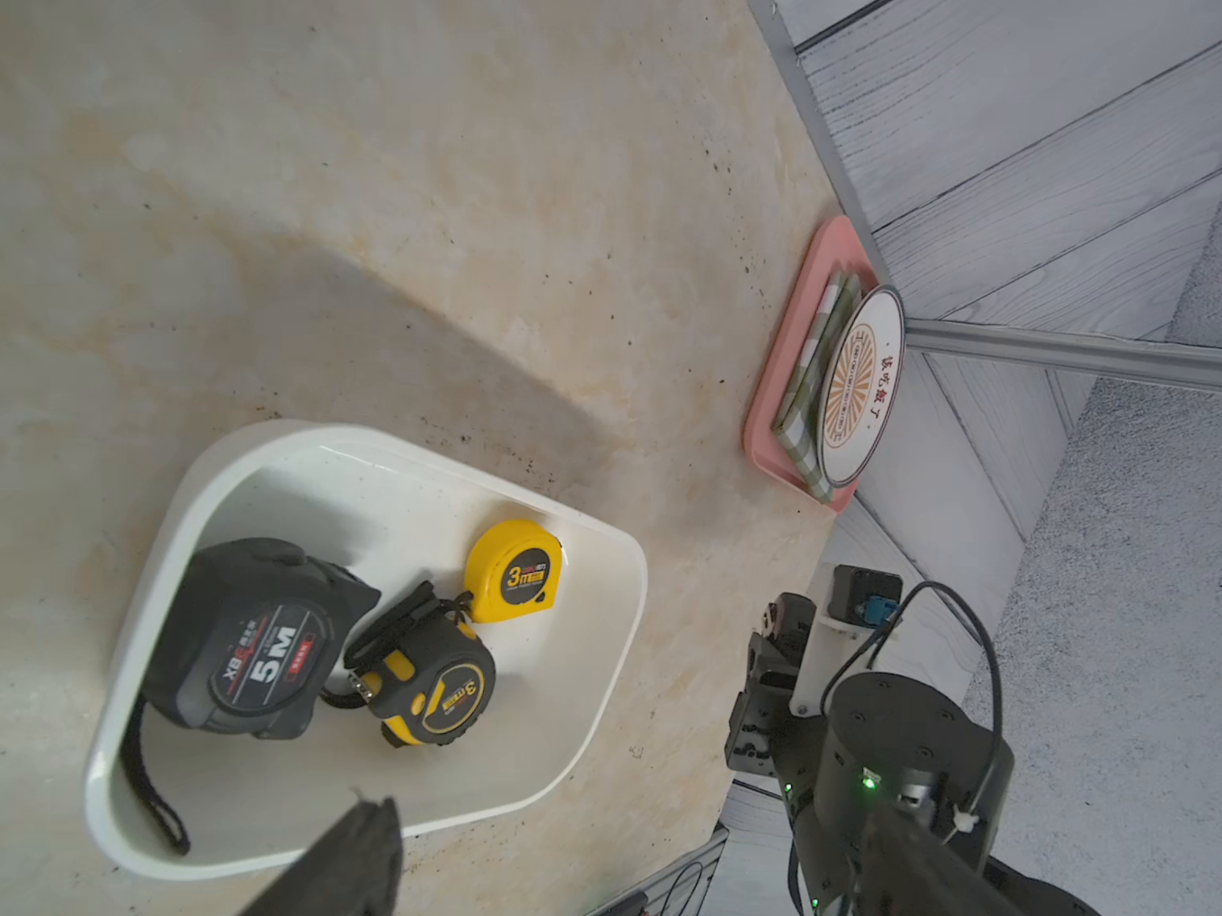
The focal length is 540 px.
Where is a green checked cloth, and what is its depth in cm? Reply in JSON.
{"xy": [841, 296], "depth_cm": 50.6}
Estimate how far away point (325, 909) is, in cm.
7.2
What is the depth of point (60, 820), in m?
0.210
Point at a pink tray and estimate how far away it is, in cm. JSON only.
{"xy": [835, 250], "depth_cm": 48.7}
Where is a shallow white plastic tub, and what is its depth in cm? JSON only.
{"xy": [384, 508], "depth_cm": 26.8}
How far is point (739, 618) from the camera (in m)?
0.619
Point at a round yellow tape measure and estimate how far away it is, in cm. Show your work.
Pixel: (513, 569)
Opposite edges: (464, 580), (562, 558)
Size in the image = sqrt((562 - 464)^2 + (580 - 558)^2) = 100 px
Physical size ≈ 5.9 cm
Distance = focal length * physical size / size in the image = 540 * 5.9 / 100 = 31.9 cm
